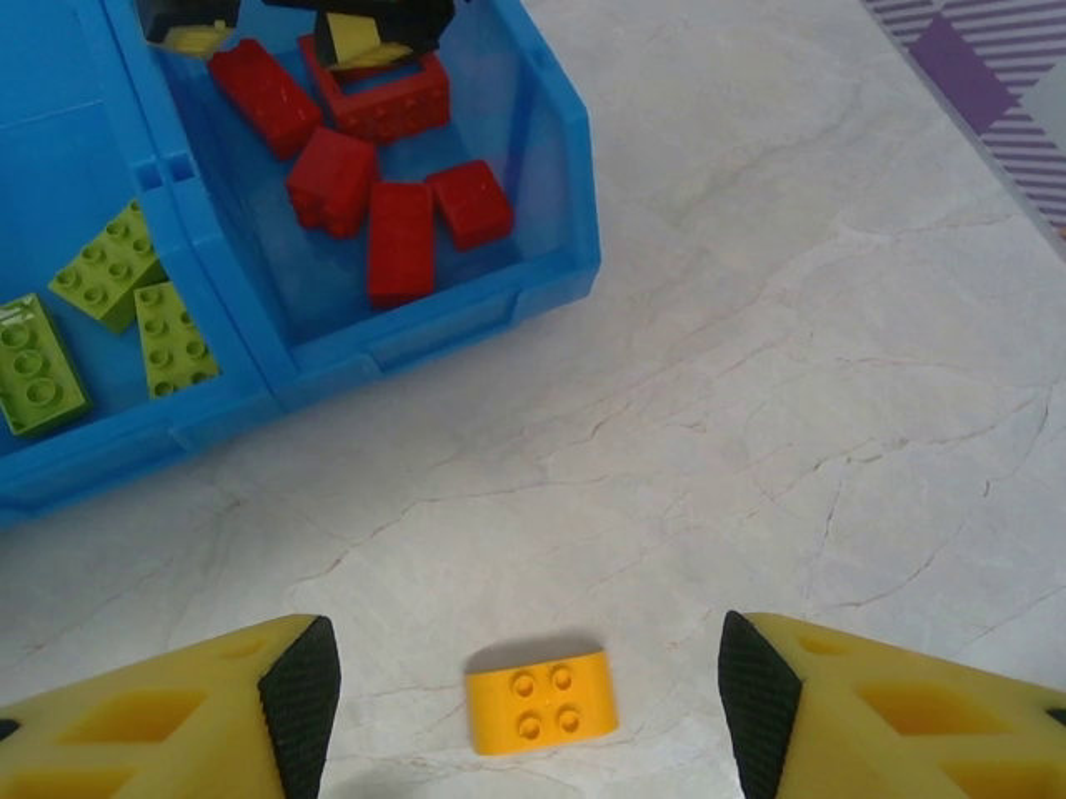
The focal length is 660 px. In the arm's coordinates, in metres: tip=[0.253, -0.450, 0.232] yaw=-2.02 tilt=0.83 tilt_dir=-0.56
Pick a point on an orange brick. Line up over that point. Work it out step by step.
Orange brick: at (542, 701)
Where the gripper would land: (469, 654)
Offset right in the picture ≈ 0.029 m
Offset up in the picture ≈ -0.018 m
Picture right, in the arm's axes = (cos(yaw), sin(yaw)) = (cos(-2.02), sin(-2.02)) = (-0.434, -0.901)
Picture up, in the arm's axes = (-sin(yaw), cos(yaw)) = (0.901, -0.434)
Move = offset right * picture right + offset up * picture up = 0.029 * (-0.434, -0.901) + (-0.018) * (0.901, -0.434) = (-0.029, -0.018) m
Target = tip + move = (0.253, -0.450) + (-0.029, -0.018) = (0.224, -0.468) m
Length of the move = sqrt((-0.029)^2 + (-0.018)^2) = 0.034 m
Lined up before the move (within 0.02 m)? 0.034 >= 0.02, so no
